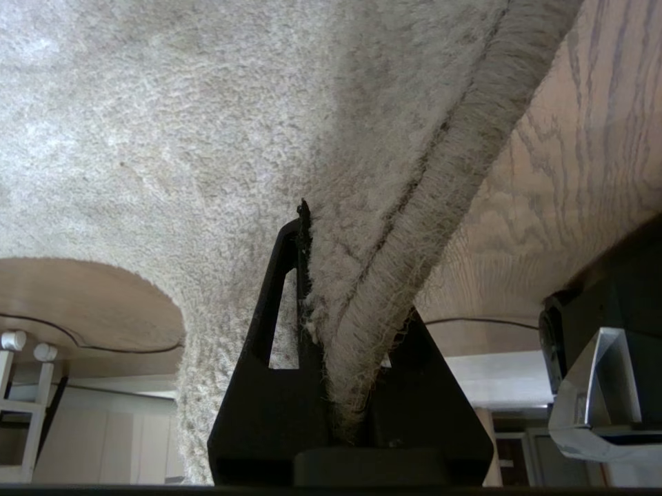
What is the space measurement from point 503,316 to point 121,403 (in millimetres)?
1985

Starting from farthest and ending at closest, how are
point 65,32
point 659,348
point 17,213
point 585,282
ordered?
point 585,282 > point 659,348 > point 17,213 > point 65,32

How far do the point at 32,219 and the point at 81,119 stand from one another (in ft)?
0.71

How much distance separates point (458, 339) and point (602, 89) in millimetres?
784

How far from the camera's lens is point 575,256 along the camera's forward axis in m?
0.64

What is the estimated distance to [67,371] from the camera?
152.1 cm

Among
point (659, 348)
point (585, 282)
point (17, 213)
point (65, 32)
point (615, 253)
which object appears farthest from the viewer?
point (585, 282)

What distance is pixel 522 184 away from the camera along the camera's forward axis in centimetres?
47.1

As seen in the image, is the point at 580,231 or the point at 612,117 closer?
the point at 612,117

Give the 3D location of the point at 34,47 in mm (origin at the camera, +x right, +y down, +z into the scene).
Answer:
(-186, -126, 263)

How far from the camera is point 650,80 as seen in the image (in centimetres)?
35.5

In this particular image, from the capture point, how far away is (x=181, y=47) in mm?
246

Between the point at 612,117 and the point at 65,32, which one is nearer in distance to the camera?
the point at 65,32

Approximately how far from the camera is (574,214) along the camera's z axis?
532 millimetres

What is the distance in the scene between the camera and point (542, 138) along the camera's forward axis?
16.00 inches

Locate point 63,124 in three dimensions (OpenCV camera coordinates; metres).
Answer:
(-0.201, -0.093, 0.318)

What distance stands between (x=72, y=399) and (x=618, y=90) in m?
2.26

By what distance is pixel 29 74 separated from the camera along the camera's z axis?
0.28 m

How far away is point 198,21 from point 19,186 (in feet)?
0.94

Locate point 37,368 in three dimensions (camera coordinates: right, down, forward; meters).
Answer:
(-0.820, 0.337, 1.165)

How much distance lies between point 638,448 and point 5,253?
0.81 m

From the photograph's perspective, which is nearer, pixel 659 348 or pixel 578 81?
pixel 578 81

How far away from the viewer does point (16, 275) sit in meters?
0.65
